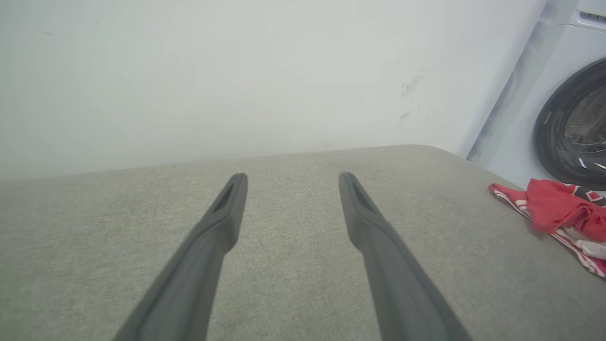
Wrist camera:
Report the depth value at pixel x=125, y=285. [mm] Pixel x=125, y=285 sits about 170 millimeters away.
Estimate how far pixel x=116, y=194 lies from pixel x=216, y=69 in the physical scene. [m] About 0.310 meters, straight-line.
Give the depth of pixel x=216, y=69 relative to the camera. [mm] It's 470 millimeters away.
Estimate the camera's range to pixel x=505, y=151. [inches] Somewhere near 34.2 inches.
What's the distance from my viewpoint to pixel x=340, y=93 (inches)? Around 24.1 inches.
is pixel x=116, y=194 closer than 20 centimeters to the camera no
